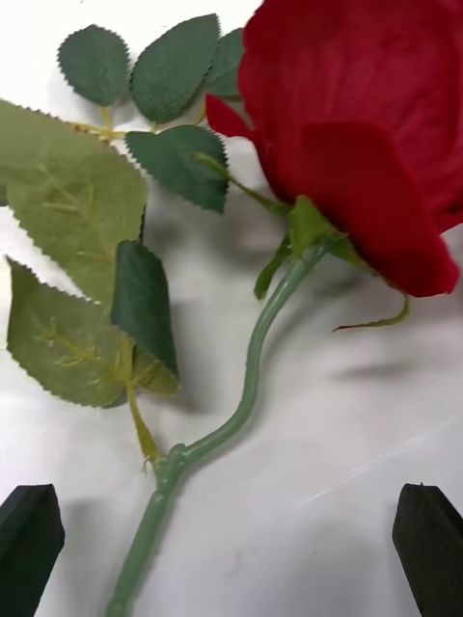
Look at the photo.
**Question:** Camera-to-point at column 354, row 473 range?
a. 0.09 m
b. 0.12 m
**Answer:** b.

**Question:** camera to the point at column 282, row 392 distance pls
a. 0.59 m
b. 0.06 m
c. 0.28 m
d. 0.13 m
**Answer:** d.

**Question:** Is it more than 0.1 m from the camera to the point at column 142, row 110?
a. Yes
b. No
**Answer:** a.

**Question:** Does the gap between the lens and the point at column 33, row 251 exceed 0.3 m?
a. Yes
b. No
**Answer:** b.

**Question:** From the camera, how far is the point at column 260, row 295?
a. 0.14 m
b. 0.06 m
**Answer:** a.

